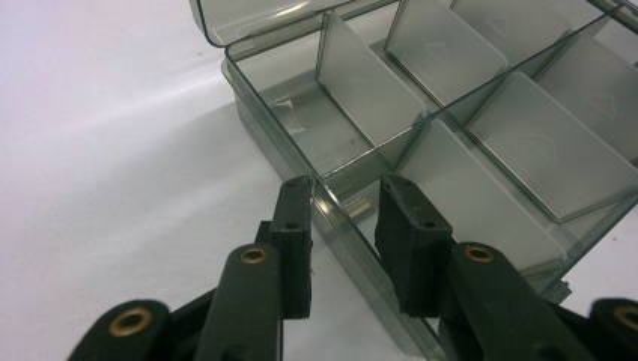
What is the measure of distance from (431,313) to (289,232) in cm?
4.0

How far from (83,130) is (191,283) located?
0.195 m

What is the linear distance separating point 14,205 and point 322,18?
0.284 metres

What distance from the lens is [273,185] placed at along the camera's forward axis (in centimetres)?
20.1

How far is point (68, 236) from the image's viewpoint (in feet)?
0.736

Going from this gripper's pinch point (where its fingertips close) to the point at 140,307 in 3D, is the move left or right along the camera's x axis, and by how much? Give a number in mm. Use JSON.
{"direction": "left", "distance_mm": 42}

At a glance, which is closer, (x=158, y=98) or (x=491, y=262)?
(x=491, y=262)

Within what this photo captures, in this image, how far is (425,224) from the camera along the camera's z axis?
0.076 m

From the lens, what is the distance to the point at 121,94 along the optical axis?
288 millimetres

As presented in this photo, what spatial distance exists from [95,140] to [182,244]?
0.482 ft

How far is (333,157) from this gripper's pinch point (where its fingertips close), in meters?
0.121

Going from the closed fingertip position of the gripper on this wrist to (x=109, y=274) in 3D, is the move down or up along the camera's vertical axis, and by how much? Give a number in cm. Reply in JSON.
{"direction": "down", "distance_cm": 5.0}

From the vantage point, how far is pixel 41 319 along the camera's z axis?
199 millimetres

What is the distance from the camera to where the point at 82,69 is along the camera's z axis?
12.71 inches

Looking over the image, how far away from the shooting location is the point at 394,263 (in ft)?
0.289

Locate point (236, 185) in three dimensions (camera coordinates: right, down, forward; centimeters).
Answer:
(-5.2, 0.3, 20.6)

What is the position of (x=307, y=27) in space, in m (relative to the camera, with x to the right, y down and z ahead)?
(-0.008, -0.105, 0.223)

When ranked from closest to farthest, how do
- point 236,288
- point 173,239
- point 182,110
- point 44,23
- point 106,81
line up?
1. point 236,288
2. point 173,239
3. point 182,110
4. point 106,81
5. point 44,23

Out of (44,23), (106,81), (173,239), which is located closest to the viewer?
(173,239)

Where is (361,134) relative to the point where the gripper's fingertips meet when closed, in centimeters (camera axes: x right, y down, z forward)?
(2.2, -4.2, 12.8)

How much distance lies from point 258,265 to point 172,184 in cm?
17.2

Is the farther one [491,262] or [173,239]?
[173,239]

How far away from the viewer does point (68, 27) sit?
0.361m

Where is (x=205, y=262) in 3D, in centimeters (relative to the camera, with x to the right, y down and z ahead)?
(-6.4, 4.6, 18.3)

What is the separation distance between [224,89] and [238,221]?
0.116m

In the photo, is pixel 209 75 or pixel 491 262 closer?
pixel 491 262

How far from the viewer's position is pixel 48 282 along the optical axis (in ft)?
0.692
